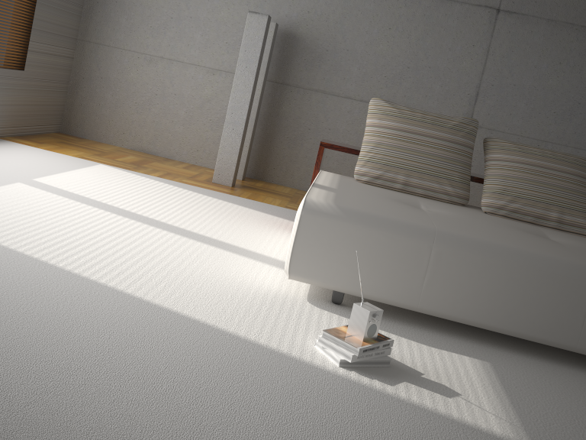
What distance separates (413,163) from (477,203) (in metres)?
2.91

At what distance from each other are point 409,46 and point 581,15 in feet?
5.68

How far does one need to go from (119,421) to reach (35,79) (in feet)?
18.2

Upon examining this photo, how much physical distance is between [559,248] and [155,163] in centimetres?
441

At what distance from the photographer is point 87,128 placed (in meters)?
7.56

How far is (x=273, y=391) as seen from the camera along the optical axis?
2405 mm

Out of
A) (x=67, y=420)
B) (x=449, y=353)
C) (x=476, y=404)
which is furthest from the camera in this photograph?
(x=449, y=353)

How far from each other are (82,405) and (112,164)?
14.8 feet

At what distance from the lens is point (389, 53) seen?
711cm

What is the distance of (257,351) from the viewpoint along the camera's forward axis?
2714 mm

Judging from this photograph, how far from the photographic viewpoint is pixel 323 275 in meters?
3.47

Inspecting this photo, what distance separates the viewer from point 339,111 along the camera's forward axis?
7260 millimetres

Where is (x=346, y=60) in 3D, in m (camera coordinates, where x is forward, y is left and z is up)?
(7.16, -0.57, 1.71)

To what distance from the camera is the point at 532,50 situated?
6972 millimetres

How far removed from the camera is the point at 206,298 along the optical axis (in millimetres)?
3188

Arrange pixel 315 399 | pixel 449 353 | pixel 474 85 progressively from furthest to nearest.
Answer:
1. pixel 474 85
2. pixel 449 353
3. pixel 315 399

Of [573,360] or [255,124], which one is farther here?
[255,124]

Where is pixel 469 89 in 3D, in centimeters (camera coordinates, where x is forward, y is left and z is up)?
(710, -185, 137)

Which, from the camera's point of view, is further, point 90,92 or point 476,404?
point 90,92

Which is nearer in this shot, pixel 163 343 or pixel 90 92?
pixel 163 343

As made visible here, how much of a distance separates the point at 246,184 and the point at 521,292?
3961mm

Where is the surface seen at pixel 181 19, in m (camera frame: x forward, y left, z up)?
(7.25, 1.24, 2.21)

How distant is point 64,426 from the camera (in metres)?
1.88
